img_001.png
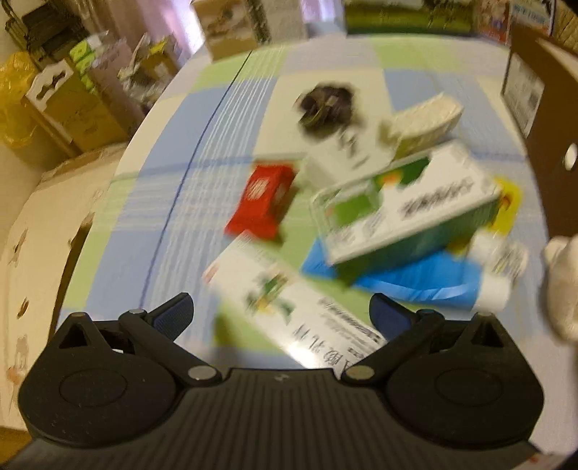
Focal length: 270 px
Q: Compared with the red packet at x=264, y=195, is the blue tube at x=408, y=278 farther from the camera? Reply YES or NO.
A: NO
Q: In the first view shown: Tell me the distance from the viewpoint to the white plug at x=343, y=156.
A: 8.1 inches
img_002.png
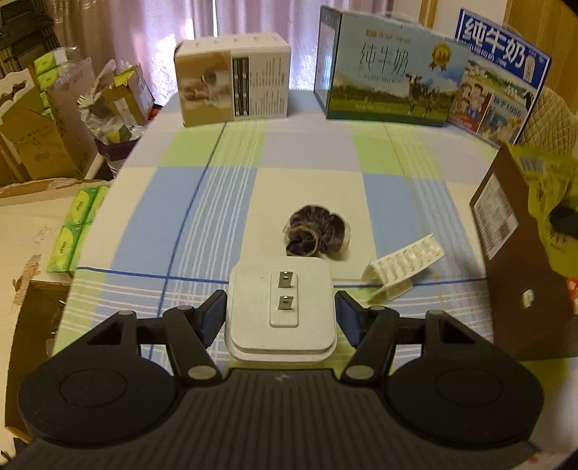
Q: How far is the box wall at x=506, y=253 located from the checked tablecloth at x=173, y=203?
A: 16.2 inches
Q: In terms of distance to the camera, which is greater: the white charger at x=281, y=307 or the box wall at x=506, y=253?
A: the box wall
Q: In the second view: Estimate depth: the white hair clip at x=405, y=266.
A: 9.0 inches
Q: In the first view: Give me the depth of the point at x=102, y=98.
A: 29.9 inches
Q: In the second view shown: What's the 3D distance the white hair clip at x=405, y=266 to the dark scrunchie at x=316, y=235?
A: 3.5 inches
